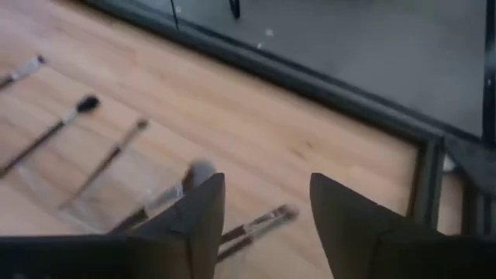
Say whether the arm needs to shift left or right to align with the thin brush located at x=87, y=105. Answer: Left
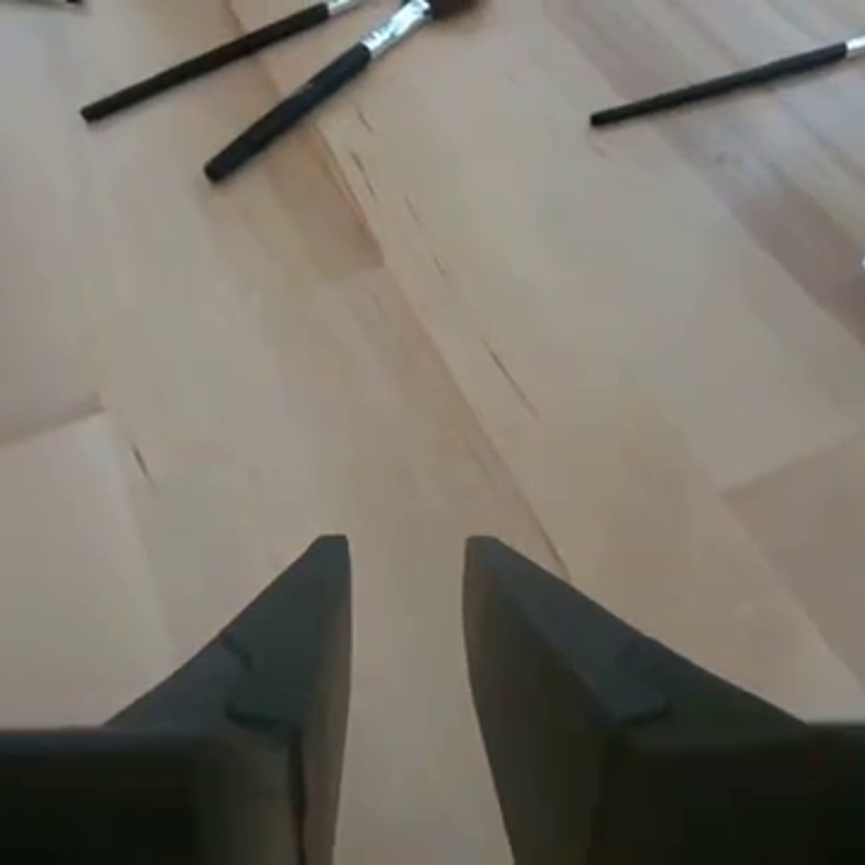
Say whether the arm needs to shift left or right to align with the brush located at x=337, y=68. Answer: Left
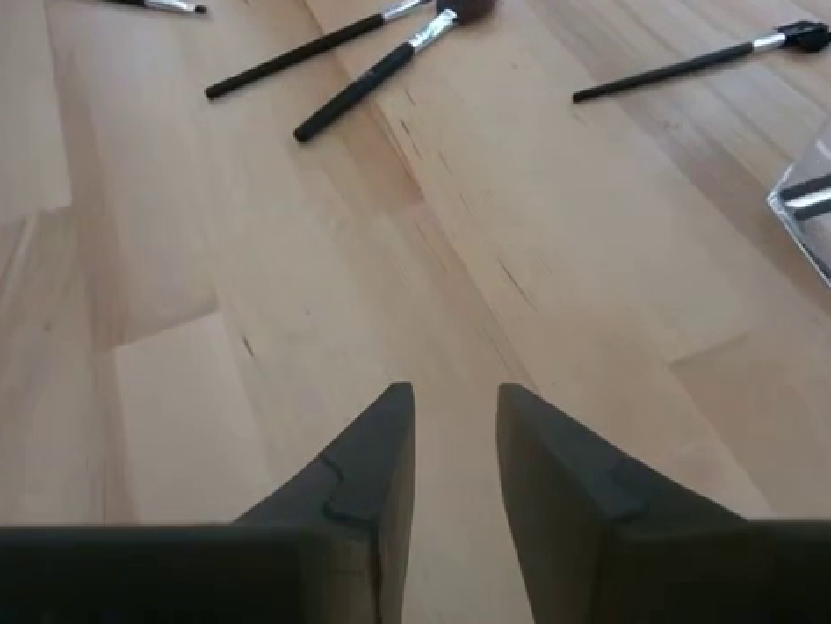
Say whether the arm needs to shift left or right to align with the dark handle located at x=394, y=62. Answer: Left
